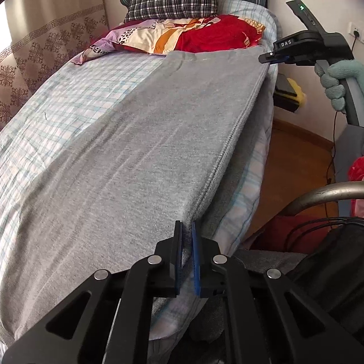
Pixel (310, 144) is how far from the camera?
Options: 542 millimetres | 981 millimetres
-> 981 millimetres
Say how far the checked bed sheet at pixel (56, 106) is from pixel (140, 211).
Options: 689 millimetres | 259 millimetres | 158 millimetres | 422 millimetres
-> 422 millimetres
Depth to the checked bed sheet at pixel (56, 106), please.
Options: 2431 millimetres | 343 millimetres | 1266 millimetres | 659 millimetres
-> 343 millimetres
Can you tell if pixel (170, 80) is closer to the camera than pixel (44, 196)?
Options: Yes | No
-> No
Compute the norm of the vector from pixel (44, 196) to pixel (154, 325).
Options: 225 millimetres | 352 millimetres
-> 225 millimetres
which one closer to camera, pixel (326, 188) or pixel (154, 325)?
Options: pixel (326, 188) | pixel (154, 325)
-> pixel (154, 325)
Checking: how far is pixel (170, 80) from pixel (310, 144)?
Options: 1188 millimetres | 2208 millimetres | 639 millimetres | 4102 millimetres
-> 1188 millimetres
